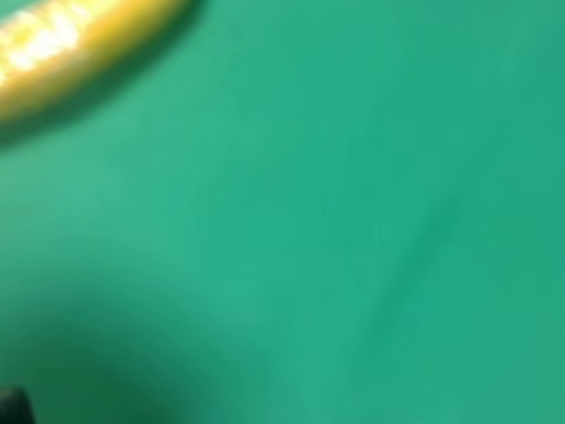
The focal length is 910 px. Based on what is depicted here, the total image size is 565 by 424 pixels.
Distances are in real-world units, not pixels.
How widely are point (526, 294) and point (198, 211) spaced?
149 mm

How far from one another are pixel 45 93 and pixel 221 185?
0.273 ft

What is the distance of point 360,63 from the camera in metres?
0.41

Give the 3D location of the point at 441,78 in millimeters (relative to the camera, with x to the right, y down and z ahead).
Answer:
(72, -61, 407)

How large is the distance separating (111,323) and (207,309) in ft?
0.14

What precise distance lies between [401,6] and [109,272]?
17.6 cm

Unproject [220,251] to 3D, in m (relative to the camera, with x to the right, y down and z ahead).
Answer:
(-0.027, 0.017, 0.401)

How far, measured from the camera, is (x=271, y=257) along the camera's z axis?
0.40 meters

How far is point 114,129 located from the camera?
410mm

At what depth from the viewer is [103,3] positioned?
35.3 cm

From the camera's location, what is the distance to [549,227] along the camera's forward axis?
15.59 inches

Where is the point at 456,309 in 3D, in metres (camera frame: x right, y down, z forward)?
(0.076, 0.043, 0.392)

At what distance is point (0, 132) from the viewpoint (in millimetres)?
404

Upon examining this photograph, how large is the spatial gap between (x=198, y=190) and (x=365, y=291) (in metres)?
0.09

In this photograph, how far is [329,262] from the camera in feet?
1.30

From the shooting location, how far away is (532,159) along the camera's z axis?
40.0cm

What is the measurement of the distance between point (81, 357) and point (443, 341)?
0.507ft

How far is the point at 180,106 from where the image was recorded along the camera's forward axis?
411 mm
